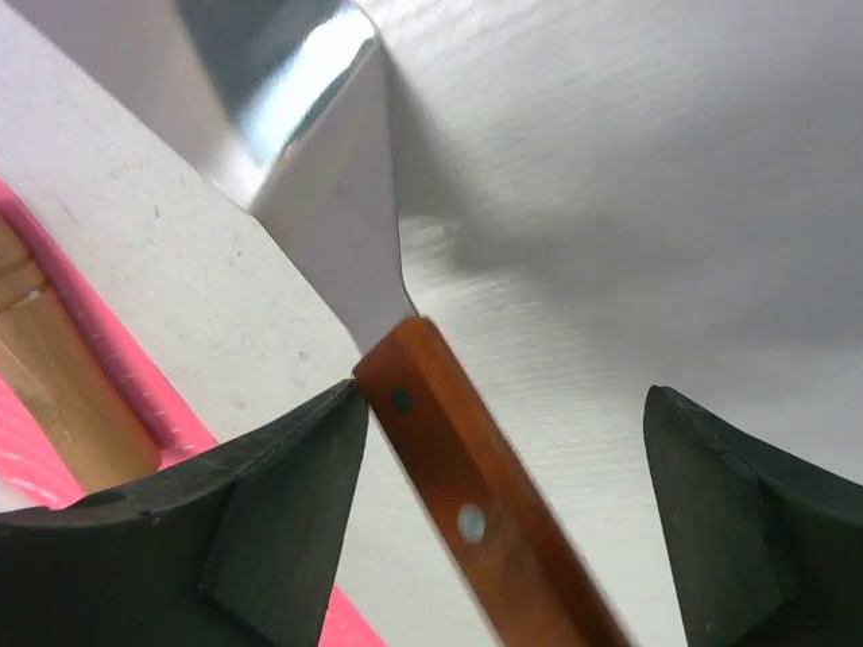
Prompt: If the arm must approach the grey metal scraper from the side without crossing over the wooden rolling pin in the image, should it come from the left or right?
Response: right

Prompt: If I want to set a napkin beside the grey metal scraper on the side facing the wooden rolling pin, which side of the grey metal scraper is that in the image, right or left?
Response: left

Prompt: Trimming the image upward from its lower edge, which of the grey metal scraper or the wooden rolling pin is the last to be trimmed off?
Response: the grey metal scraper

